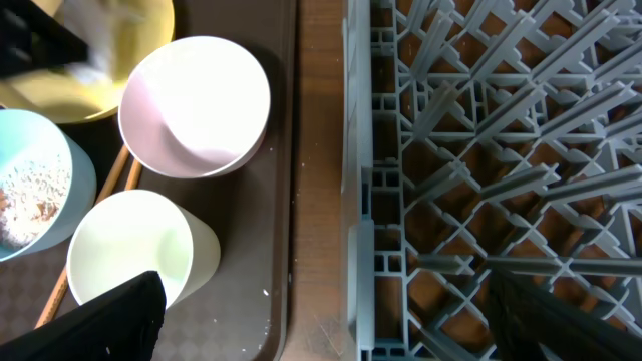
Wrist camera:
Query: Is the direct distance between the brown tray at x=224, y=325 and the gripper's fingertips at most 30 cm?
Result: yes
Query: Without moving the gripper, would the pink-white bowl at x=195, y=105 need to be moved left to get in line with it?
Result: no
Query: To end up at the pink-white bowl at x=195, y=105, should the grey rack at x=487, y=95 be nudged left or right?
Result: left
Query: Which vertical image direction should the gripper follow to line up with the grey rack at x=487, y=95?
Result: up
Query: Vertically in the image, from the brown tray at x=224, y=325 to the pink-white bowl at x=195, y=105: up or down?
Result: up
